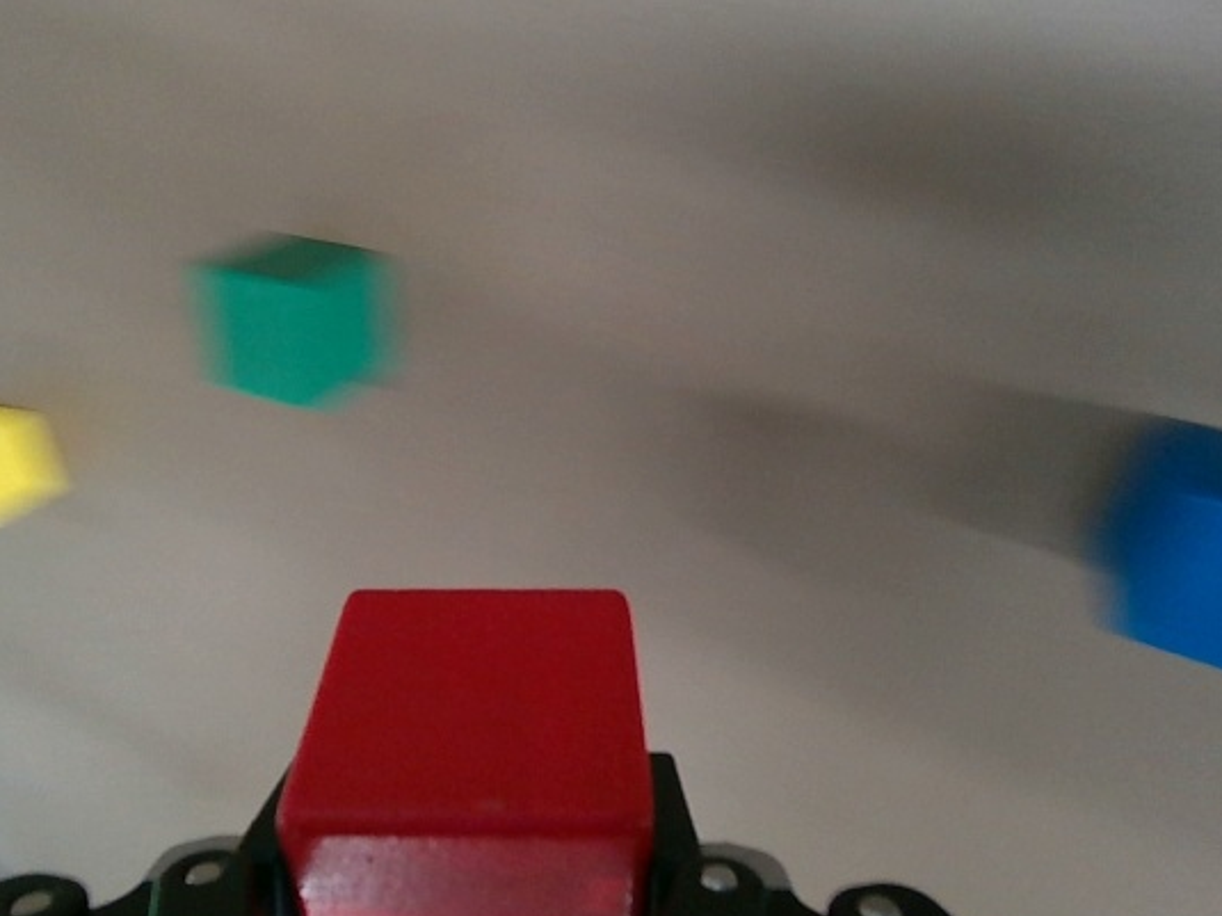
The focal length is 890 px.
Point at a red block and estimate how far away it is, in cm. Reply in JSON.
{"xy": [464, 807], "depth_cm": 11.4}
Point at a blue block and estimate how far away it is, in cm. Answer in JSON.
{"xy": [1186, 537], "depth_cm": 23.0}
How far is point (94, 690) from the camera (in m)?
0.586
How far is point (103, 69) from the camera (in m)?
0.356
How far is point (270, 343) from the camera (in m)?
0.323
